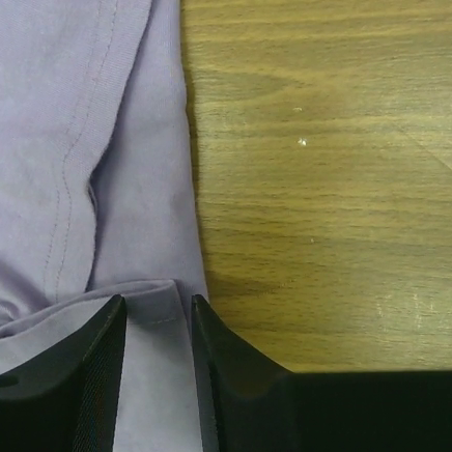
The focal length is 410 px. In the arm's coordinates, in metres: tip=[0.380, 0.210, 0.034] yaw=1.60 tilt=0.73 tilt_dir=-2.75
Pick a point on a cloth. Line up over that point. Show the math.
Cloth: pixel (17, 189)
Going straight down, the gripper lands at: (163, 298)
Offset right in the image ≈ -0.064 m
Offset up in the image ≈ 0.041 m
Image right, in the arm's axes = (cos(yaw), sin(yaw)) = (cos(1.60), sin(1.60)) = (-0.029, 1.000)
Image up, in the arm's axes = (-sin(yaw), cos(yaw)) = (-1.000, -0.029)
Move = offset right × image right + offset up × image up = -0.064 × (-0.029, 1.000) + 0.041 × (-1.000, -0.029) = (-0.039, -0.065) m
New position = tip + move = (0.380, 0.210) + (-0.039, -0.065) = (0.341, 0.145) m
Distance to move = √((-0.039)² + (-0.065)²) = 0.076 m
Lined up before moving (within 0.02 m)? 0.076 ≥ 0.02, so no
